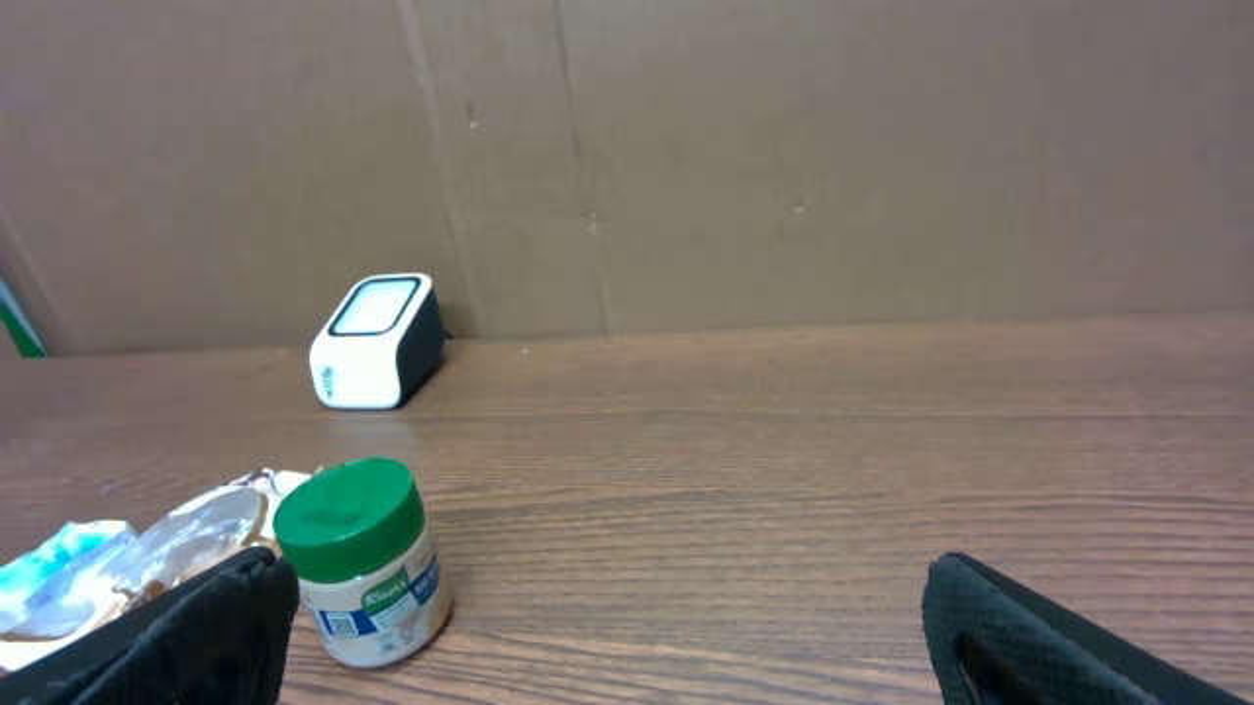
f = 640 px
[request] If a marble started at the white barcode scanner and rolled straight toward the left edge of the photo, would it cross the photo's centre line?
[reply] No
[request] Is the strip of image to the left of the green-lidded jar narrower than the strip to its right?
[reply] Yes
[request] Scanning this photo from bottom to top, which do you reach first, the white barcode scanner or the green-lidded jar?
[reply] The green-lidded jar
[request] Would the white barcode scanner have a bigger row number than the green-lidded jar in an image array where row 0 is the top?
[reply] No
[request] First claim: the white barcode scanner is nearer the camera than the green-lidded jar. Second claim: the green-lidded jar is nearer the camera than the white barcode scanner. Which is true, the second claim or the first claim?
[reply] The second claim
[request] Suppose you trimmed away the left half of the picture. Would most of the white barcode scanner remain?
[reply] No
